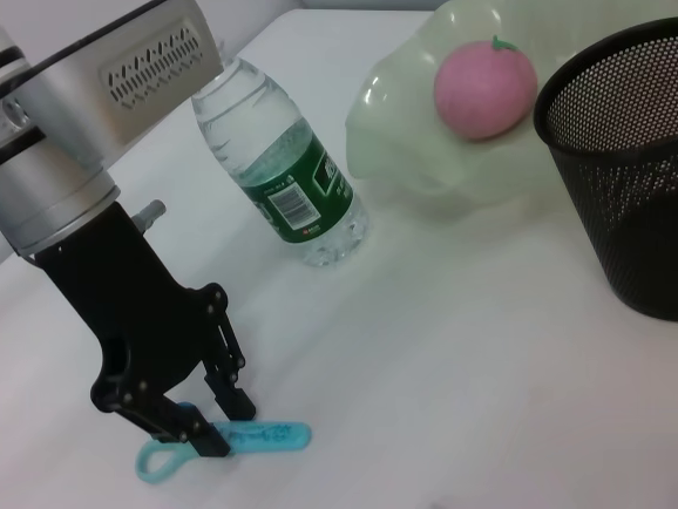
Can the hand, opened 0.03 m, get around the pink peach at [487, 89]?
nope
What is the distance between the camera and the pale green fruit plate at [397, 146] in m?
0.490 m
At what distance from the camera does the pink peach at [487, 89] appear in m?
0.445 m
